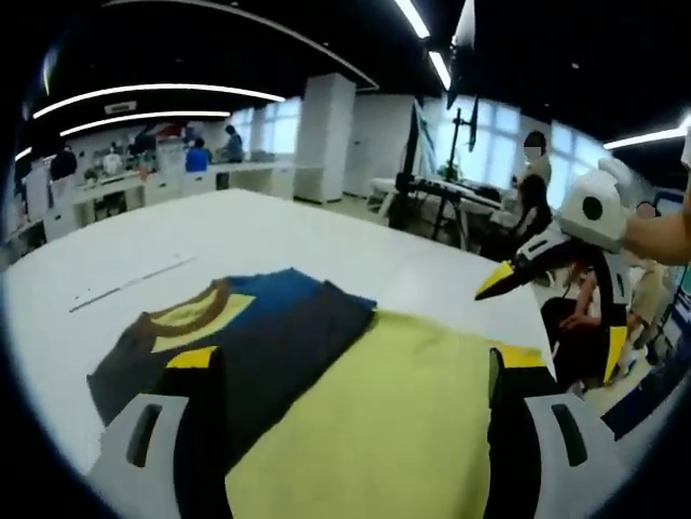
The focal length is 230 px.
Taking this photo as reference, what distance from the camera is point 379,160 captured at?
4184 millimetres

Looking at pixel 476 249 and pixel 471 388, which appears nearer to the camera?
pixel 471 388

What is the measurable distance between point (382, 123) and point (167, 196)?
390.5 centimetres

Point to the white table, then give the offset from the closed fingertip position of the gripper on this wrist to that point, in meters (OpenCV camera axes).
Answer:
(216,233), offset (-0.309, -0.100, 0.324)

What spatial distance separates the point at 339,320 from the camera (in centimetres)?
24.3

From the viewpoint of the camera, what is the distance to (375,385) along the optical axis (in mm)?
180

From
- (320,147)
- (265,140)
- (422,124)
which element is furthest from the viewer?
(265,140)

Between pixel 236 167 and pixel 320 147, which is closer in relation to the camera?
pixel 236 167

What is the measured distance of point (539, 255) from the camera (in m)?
0.173

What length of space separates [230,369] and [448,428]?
0.194 m

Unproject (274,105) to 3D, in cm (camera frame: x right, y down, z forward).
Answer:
(-177.1, -331.5, 407.9)

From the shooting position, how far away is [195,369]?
0.070 m

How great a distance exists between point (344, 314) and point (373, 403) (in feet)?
0.362

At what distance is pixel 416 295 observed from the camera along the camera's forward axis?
32.6 cm

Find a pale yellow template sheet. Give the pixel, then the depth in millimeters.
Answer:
(400,422), 146 millimeters

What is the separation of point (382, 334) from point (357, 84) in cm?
505.5

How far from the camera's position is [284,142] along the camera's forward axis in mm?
4204

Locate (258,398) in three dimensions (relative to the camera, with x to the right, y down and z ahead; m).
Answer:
(-0.076, 0.114, 0.145)

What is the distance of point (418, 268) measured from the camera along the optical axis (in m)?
0.413
